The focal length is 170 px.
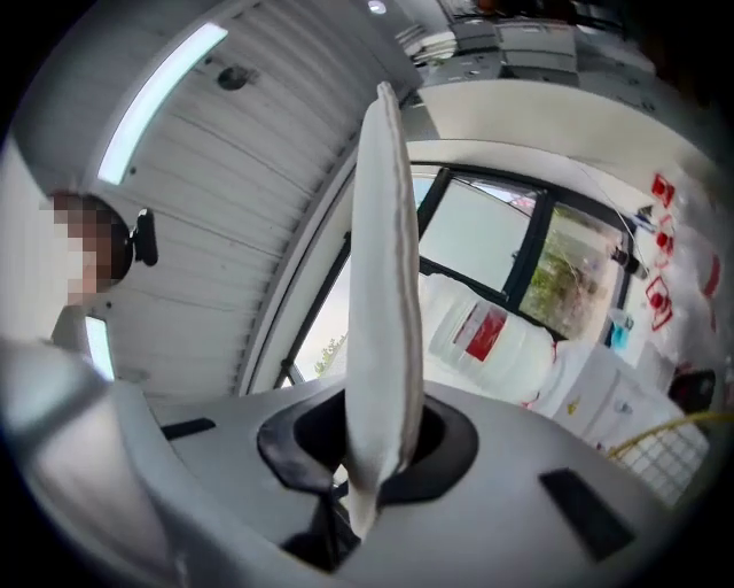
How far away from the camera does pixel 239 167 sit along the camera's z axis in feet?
3.18

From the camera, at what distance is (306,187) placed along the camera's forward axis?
1416 mm

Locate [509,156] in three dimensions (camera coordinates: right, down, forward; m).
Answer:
(0.843, -0.806, 0.726)

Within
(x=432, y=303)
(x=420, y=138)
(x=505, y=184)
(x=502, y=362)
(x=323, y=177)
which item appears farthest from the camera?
(x=323, y=177)

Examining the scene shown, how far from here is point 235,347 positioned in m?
1.56

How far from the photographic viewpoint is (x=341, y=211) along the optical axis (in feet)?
4.77

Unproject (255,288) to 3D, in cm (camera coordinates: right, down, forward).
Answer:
(-112.6, -0.4, 149.7)

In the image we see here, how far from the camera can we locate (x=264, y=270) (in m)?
1.49

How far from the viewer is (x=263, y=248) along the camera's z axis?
1400 mm

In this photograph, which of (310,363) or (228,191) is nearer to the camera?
(228,191)

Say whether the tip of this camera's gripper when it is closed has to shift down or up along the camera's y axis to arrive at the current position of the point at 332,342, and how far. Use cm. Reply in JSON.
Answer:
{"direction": "down", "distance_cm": 42.2}

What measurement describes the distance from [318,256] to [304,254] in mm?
133

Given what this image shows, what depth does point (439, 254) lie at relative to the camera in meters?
1.13

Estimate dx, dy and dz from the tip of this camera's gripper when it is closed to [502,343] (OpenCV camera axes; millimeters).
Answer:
(319, 77, 236)

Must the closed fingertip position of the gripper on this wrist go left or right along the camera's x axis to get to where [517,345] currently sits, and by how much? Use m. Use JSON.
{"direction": "right", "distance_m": 0.357}

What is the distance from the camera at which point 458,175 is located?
1.12m

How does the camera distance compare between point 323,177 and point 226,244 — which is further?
point 323,177

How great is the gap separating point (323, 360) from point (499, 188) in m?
2.00

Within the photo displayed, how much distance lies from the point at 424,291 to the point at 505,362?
27.8cm

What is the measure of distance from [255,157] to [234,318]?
1.47m

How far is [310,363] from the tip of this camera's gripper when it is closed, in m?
1.72

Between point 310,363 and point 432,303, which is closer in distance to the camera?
point 432,303

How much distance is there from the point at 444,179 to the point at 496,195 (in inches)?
16.18

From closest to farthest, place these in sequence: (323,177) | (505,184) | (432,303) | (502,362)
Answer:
1. (502,362)
2. (432,303)
3. (505,184)
4. (323,177)

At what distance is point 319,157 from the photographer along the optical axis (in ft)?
4.41

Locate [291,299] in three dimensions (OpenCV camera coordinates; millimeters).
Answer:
(-730, 91, 1508)

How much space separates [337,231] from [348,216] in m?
0.17
